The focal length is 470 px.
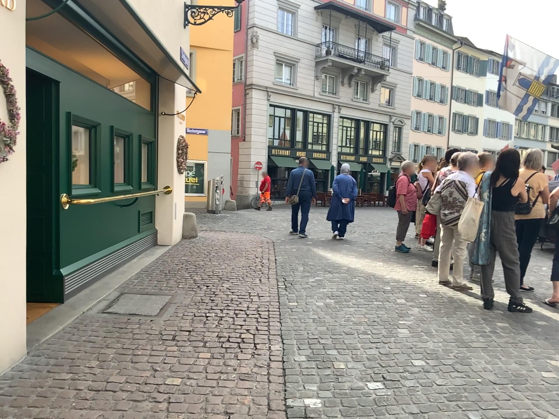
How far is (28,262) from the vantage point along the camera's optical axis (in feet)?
13.7

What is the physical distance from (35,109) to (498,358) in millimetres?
4222

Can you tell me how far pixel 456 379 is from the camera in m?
2.98

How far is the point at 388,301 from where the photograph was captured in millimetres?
4812

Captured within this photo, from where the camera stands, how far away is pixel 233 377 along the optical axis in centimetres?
303

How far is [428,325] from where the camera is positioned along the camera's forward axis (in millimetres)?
4055

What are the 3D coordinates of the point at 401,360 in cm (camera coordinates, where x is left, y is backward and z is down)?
(-90, -330, 107)

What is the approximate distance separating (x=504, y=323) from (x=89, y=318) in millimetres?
3647

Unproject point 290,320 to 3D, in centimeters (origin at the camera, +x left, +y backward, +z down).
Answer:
(-14, -425, 102)

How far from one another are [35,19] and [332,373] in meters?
3.00

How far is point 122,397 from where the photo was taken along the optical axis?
2672mm

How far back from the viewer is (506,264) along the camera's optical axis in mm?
4605

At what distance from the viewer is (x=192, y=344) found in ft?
11.7

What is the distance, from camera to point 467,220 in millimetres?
4855

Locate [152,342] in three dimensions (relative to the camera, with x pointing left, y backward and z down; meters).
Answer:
(0.93, -3.55, 1.01)

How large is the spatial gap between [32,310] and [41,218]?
2.67 ft

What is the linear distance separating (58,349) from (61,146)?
1891mm

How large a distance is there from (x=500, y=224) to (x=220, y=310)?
9.35 ft
